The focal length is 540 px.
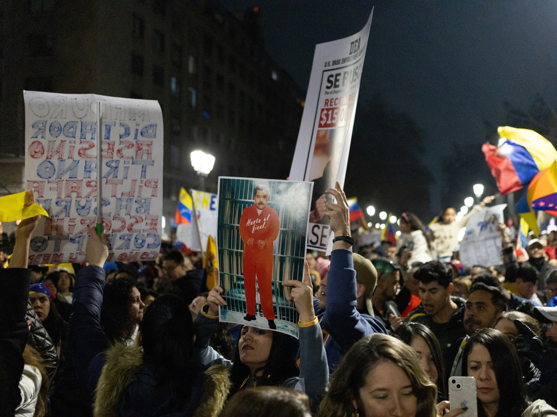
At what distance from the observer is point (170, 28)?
3488 cm

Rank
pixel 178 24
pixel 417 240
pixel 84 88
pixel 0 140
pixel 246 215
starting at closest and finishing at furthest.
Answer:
1. pixel 246 215
2. pixel 0 140
3. pixel 417 240
4. pixel 84 88
5. pixel 178 24

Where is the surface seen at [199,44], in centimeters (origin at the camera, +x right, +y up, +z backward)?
(-575, 1195, -3929)

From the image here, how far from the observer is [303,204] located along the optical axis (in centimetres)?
262

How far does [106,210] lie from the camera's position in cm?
372

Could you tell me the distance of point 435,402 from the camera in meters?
2.17

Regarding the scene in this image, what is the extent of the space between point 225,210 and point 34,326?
1710 mm

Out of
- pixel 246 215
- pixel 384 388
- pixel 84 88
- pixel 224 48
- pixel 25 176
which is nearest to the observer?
pixel 384 388

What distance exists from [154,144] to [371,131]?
180 feet

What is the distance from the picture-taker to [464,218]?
403 inches

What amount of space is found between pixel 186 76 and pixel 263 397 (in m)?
37.8

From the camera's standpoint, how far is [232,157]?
150ft

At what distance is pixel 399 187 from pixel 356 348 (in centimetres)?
5836

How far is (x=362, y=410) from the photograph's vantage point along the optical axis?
2101 mm

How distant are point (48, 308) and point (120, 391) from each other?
2.76m

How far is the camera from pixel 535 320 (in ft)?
12.2

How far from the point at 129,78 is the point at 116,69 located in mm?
2363

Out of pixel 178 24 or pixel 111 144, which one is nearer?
pixel 111 144

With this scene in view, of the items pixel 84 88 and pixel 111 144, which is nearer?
pixel 111 144

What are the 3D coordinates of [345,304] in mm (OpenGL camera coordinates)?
(319, -457, -2570)

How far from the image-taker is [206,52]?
133ft

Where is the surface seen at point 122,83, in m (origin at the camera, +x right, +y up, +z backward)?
(-8.03, 6.46, -27.98)

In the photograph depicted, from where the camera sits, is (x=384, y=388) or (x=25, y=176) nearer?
(x=384, y=388)
